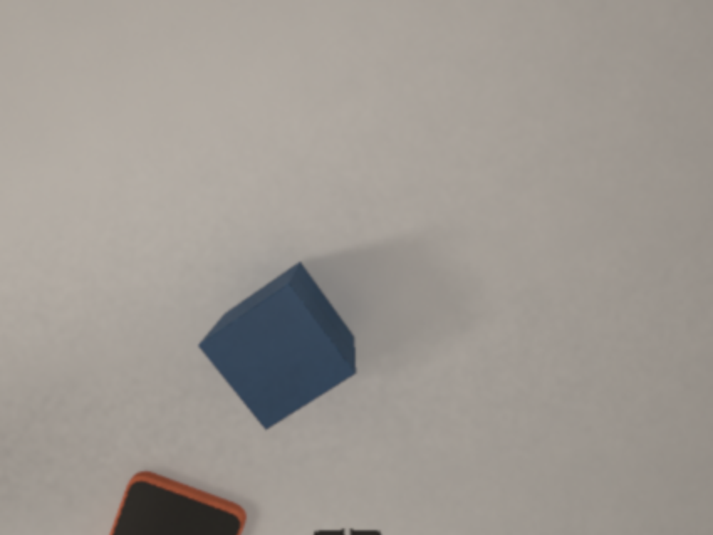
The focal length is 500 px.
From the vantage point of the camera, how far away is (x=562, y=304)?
0.260 meters

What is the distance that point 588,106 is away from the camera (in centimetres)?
24.1

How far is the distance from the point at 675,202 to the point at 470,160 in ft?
0.334

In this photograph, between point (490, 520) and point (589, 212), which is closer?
point (589, 212)

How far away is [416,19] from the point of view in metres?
0.232

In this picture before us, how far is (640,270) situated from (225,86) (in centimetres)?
22.2

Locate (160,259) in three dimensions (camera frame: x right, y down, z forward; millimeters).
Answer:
(-101, -4, 251)

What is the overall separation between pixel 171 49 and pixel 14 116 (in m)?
0.084

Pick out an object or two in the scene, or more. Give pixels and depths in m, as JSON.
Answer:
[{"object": "block", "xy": [282, 346], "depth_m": 0.210}]

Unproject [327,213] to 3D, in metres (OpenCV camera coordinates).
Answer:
(-0.015, -0.026, 0.248)

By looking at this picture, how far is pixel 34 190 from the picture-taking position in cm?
24.3

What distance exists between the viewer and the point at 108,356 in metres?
0.261

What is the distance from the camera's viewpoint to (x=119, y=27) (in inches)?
9.05

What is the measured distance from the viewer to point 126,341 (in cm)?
25.9

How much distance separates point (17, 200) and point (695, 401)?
36.8cm

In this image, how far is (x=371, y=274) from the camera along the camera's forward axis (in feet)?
0.835
